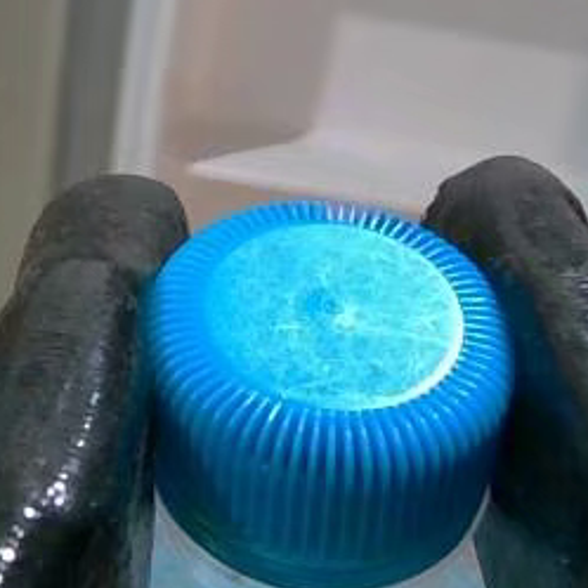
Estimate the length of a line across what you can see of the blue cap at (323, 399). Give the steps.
Real size ≈ 2.6 cm
Opposite edges: (157, 399), (506, 399)
Size in the image = 506 - 157 = 349 px
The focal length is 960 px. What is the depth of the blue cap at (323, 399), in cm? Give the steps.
Distance from the camera = focal length × real size / size in the image = 960 × 2.6 / 349 = 7.2 cm
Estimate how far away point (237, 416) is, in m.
0.068
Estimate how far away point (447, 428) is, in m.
0.068
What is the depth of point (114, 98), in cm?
61.7
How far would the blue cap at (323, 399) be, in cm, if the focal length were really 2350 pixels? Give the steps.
Distance from the camera = focal length × real size / size in the image = 2350 × 2.6 / 349 = 17.5 cm
